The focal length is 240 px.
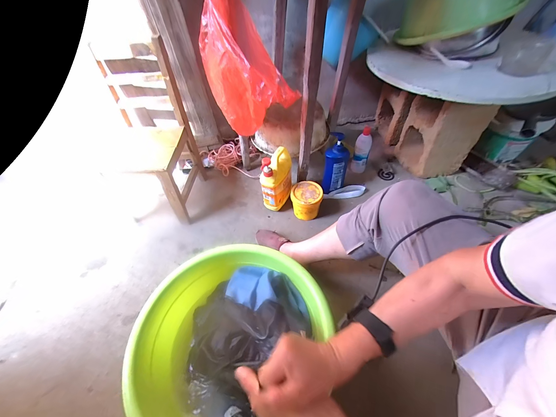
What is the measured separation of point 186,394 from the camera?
52.5 cm

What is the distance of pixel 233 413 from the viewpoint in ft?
1.639

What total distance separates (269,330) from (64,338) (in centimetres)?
62.9

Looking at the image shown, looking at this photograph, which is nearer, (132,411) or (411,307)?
(411,307)

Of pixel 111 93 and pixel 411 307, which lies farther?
pixel 111 93

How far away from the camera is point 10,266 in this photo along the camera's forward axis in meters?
0.790

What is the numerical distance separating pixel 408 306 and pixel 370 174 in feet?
2.962

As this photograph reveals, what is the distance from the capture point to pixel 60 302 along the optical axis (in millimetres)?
749

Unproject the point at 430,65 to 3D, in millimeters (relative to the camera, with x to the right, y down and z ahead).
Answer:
(462, -434, 718)

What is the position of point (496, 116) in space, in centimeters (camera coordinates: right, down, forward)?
(72.1, -30.4, 77.9)

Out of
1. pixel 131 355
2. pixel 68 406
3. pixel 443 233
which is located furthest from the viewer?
pixel 68 406

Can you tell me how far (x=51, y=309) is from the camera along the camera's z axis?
28.97 inches

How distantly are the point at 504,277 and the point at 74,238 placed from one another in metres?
1.160

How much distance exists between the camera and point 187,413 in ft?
1.655

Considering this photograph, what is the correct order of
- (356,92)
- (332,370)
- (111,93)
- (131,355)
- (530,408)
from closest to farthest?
(530,408), (332,370), (131,355), (111,93), (356,92)

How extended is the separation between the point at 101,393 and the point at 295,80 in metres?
1.226

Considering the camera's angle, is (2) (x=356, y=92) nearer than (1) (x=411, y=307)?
No

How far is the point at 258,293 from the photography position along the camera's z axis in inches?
22.92

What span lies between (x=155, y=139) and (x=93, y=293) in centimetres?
55.9

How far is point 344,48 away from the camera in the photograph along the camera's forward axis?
81.4cm

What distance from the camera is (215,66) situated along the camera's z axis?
2.170 ft

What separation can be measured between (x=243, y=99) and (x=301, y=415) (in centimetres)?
72.2

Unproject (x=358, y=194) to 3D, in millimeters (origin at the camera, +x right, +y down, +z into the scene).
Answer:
(323, -56, 946)
